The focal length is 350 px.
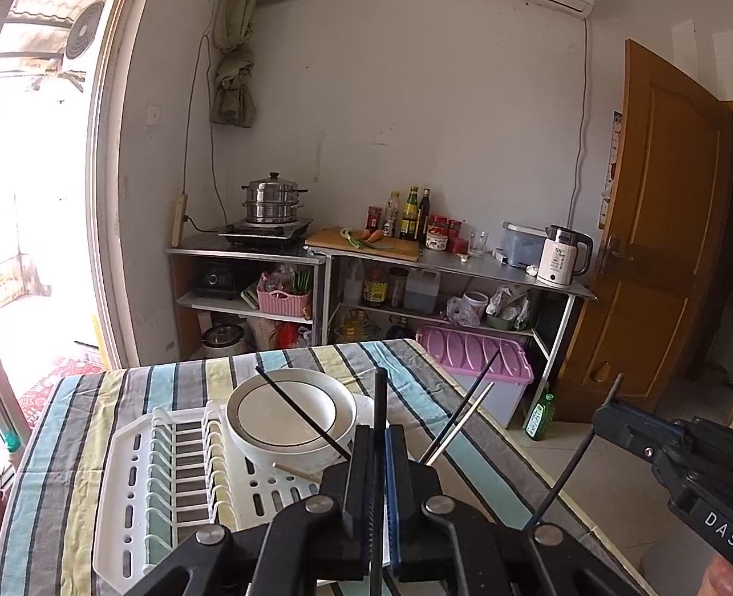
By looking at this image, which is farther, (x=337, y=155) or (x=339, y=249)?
(x=337, y=155)

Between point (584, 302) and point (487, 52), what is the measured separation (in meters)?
1.300

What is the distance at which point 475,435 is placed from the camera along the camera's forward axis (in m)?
0.480

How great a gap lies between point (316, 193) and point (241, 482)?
1562 mm

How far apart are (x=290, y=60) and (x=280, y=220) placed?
2.953 ft

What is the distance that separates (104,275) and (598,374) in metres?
2.275

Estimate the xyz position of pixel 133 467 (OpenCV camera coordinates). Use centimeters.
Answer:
(-30.2, 20.1, 33.4)

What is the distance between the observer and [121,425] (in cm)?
40.3

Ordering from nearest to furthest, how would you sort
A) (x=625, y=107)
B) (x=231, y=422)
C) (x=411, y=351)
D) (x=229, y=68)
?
(x=231, y=422), (x=411, y=351), (x=625, y=107), (x=229, y=68)

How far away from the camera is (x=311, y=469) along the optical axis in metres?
0.345

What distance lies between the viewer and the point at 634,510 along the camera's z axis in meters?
0.986

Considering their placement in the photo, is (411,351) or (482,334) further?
(482,334)

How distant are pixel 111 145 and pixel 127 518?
4.188ft

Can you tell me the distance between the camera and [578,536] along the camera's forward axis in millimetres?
298

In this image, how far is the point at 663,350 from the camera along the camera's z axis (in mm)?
1365

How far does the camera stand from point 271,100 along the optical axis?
157.3cm

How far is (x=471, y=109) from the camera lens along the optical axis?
4.868 ft

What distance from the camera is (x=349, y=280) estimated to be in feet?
5.523

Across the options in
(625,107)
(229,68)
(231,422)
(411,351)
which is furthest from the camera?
(229,68)

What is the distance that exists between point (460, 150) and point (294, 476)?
1.615 metres

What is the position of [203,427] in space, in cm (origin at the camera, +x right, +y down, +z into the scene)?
(-22.8, 17.1, 42.4)

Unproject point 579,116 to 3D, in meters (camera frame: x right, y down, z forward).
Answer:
(1.060, -0.975, 1.380)
